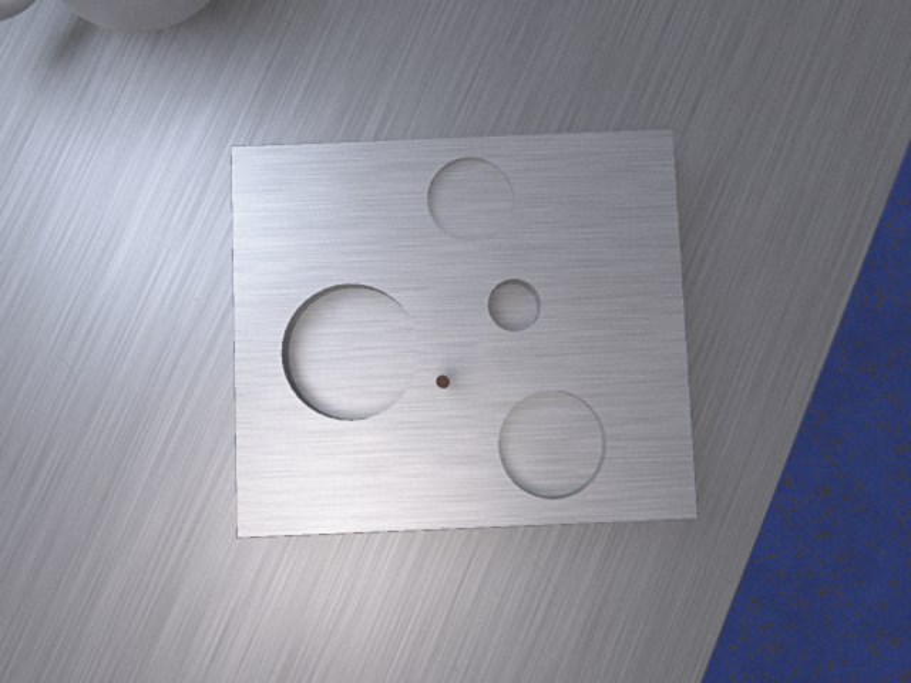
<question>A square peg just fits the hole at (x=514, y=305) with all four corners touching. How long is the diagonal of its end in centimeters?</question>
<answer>2 centimetres.</answer>
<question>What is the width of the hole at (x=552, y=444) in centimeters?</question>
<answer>4 centimetres.</answer>
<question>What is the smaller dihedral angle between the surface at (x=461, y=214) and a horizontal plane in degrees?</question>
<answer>0 degrees.</answer>
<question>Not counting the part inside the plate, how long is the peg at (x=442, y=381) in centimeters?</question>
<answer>3 centimetres.</answer>
